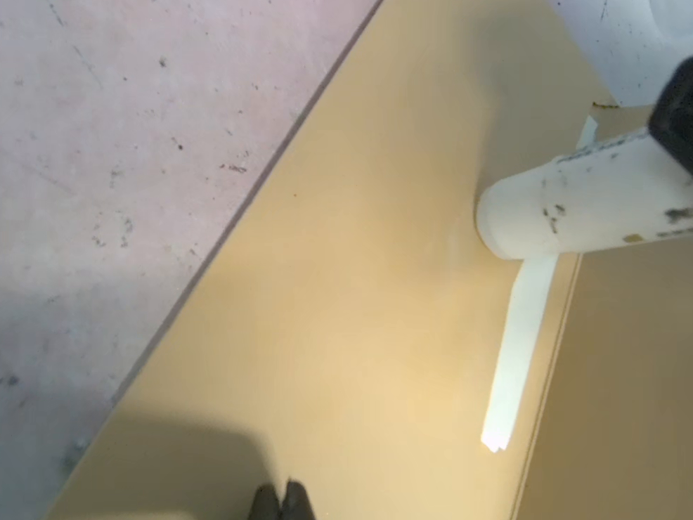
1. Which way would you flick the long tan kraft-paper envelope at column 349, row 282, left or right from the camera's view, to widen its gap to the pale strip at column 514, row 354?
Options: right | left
left
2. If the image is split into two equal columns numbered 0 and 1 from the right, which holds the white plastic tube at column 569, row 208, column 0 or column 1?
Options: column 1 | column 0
column 0
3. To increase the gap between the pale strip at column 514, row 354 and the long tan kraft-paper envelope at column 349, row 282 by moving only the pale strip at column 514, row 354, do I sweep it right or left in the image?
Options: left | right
right
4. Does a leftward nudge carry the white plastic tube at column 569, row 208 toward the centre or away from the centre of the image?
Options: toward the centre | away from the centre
toward the centre
